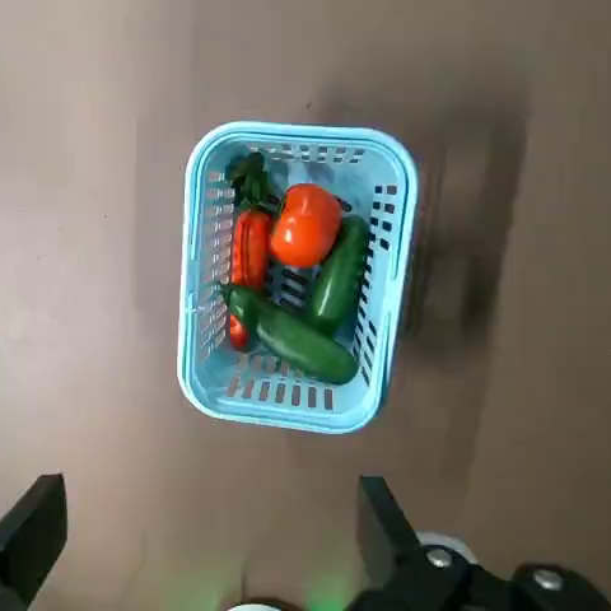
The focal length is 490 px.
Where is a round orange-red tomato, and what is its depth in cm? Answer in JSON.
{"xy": [304, 224], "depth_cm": 49.9}
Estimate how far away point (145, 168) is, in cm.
59.0
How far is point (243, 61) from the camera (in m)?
0.55
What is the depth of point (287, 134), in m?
0.41
